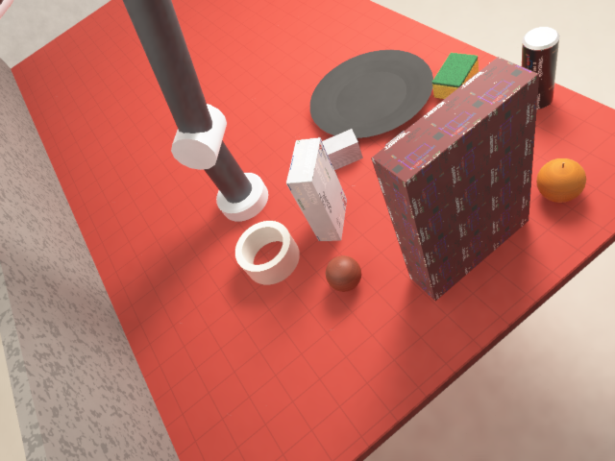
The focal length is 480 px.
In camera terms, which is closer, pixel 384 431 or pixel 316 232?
pixel 384 431

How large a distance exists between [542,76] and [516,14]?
168.8 cm

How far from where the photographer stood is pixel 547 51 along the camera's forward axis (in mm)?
746

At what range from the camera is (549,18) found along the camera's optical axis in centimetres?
211.3

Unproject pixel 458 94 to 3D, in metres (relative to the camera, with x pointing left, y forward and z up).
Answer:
(-0.169, 0.536, 0.151)

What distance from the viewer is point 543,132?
0.817m

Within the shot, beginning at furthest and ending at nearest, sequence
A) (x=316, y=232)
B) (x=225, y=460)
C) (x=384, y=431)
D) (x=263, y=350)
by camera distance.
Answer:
1. (x=316, y=232)
2. (x=263, y=350)
3. (x=225, y=460)
4. (x=384, y=431)

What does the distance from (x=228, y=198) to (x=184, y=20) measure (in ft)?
2.741

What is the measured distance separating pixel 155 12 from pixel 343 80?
53.2 cm

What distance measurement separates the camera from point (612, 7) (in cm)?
202.9

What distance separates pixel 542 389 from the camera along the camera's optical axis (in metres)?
1.328

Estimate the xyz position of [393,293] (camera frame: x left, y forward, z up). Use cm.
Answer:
(-13.3, 74.2, -9.7)

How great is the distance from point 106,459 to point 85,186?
0.776 meters

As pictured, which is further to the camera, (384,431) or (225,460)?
(225,460)

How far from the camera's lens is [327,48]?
3.765 feet

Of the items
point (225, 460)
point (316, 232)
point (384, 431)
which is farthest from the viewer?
point (316, 232)

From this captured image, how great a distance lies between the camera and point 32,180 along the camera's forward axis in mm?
1018

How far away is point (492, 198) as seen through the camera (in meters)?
0.623

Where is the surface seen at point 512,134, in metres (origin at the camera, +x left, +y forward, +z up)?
(-0.238, 0.558, 0.111)

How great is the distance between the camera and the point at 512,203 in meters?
0.666

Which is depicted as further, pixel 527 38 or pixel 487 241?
pixel 527 38

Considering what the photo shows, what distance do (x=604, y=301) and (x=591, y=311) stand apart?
0.051 metres

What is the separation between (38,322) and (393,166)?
491 mm
